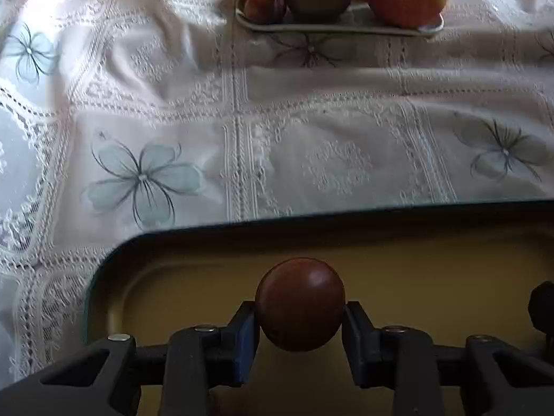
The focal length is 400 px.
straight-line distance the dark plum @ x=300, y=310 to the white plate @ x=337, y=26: 25.6 cm
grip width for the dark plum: 3.3 cm
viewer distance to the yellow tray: 22.4 cm
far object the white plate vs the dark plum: the white plate
